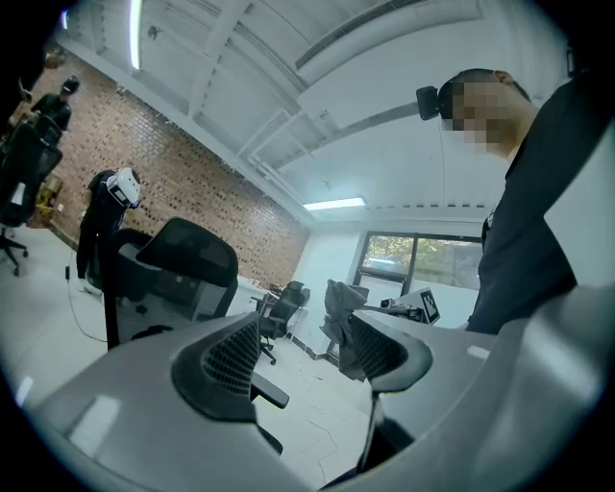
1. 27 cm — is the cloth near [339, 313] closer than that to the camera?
yes
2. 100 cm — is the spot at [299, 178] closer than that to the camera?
no
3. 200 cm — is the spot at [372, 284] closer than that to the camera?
no
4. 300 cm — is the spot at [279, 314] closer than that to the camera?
yes
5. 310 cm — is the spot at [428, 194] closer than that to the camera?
yes
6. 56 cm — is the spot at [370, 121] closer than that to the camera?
no
